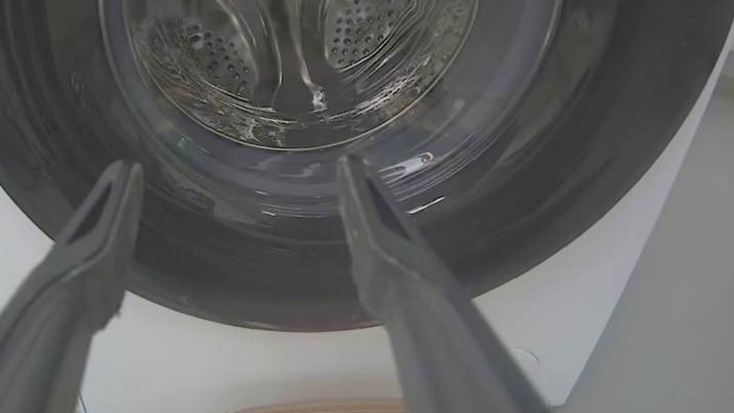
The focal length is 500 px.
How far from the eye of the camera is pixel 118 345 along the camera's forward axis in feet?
1.470

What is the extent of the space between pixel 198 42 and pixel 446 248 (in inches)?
9.74

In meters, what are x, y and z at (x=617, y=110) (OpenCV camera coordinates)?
(0.167, -0.067, 0.381)

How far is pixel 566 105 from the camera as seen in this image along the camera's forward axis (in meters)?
0.384

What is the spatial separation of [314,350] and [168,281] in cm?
18.1

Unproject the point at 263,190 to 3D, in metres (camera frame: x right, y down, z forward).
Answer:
(-0.084, -0.012, 0.406)

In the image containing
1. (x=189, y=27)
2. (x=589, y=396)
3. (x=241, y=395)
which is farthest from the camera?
(x=589, y=396)

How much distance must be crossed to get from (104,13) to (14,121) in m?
0.091

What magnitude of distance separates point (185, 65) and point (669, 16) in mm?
320

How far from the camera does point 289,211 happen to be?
0.410 m

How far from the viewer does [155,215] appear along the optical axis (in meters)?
0.354

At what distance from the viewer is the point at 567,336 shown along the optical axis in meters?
0.584

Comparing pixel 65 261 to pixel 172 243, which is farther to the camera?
pixel 172 243

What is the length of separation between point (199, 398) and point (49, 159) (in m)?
0.313

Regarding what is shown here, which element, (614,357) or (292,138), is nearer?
(292,138)

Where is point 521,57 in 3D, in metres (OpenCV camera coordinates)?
(0.111, -0.110, 0.391)

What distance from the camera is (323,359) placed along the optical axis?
0.516m

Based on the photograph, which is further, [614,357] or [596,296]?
[614,357]

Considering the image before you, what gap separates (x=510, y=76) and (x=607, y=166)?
0.092m

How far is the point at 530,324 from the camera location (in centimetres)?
55.7

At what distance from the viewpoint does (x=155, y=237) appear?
36.0cm

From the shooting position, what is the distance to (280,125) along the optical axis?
40.8 cm

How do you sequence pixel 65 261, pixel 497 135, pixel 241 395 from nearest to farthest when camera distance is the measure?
1. pixel 65 261
2. pixel 497 135
3. pixel 241 395
